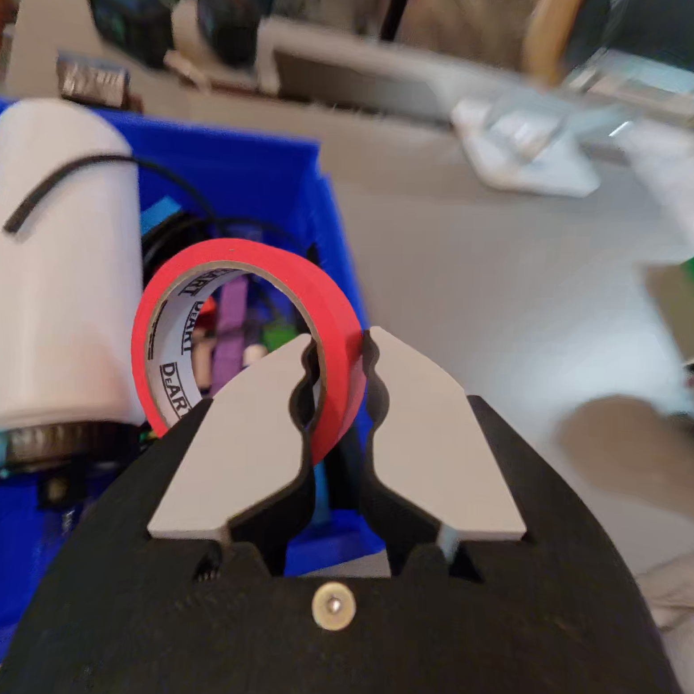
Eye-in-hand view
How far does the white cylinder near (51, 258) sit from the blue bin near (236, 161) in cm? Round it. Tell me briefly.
The distance is about 16 centimetres.
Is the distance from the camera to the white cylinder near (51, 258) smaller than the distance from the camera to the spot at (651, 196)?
Yes.
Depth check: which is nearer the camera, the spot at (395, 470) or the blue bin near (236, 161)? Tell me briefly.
The spot at (395, 470), by the look of it.
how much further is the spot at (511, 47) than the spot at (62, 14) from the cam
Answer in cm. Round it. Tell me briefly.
My estimate is 219 centimetres.
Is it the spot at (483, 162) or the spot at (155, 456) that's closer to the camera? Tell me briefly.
It's the spot at (155, 456).
